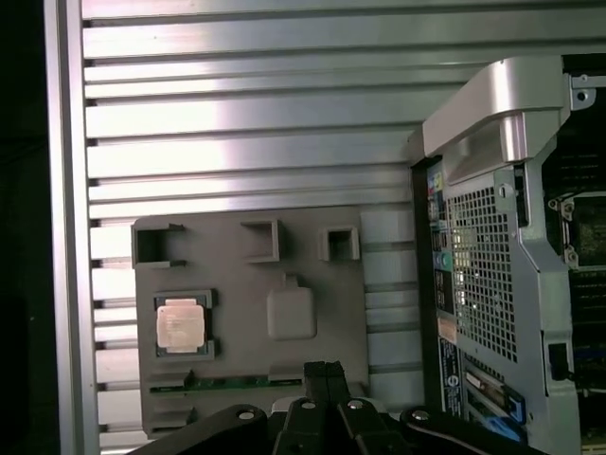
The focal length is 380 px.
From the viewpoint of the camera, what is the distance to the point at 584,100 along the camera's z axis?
208 millimetres

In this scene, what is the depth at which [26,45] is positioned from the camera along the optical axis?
1.208m

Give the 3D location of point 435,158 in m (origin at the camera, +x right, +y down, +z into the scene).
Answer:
(0.115, -0.062, 0.323)

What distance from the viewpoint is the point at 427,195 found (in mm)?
353

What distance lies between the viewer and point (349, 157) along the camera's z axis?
37.3 centimetres

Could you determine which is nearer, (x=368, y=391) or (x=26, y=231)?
(x=368, y=391)

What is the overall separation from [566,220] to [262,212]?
289mm

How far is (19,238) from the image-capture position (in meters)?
1.189

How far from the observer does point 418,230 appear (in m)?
0.354

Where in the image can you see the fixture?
(238, 314)

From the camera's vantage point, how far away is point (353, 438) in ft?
0.310

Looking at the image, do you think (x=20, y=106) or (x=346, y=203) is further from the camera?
(x=20, y=106)

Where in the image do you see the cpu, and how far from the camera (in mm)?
(181,325), 343 mm

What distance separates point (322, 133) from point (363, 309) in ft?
0.582

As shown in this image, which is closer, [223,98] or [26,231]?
[223,98]

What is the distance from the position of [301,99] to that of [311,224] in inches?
4.93

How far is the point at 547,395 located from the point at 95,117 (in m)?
0.428

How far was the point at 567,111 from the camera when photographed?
0.679 ft

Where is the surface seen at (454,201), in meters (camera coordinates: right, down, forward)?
(0.123, -0.024, 0.301)
